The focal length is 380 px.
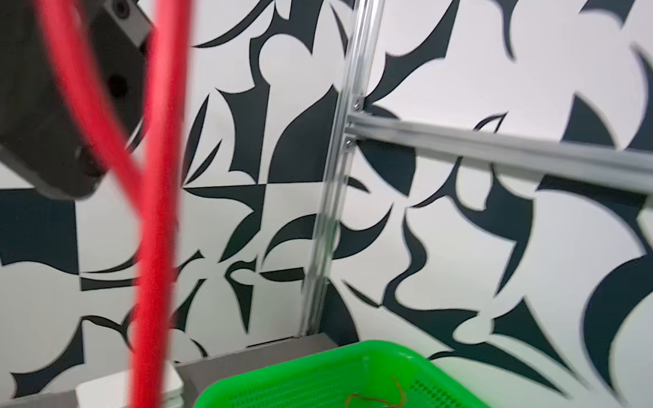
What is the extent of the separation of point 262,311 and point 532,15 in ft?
1.901

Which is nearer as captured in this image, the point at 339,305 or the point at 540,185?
the point at 540,185

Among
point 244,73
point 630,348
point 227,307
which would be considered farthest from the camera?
point 227,307

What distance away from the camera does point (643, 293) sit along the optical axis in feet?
1.528

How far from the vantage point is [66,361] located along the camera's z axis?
0.520m

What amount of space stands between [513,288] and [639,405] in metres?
0.153

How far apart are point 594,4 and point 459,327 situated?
37.7cm

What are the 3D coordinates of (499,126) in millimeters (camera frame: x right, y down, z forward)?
(207, -86, 569)

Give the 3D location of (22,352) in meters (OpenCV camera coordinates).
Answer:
(-0.466, 0.211, 0.472)

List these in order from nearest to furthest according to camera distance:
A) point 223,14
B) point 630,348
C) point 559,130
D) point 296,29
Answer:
point 630,348 < point 559,130 < point 223,14 < point 296,29

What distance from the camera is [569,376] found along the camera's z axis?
50.4 cm

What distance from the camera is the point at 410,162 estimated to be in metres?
0.665

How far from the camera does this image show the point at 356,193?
2.469 feet

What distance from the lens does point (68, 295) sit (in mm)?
502

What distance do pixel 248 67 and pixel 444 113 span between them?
297 mm

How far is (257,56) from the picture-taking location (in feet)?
2.023

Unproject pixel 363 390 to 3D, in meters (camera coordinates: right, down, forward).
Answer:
(0.055, 0.278, 0.606)

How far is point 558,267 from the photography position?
20.38 inches

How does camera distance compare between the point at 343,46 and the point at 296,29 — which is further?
the point at 343,46

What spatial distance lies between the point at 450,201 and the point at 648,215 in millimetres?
202

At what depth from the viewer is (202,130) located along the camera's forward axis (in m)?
0.585

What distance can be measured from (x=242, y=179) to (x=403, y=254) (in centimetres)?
29.4

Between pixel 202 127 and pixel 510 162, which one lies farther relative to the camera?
pixel 202 127
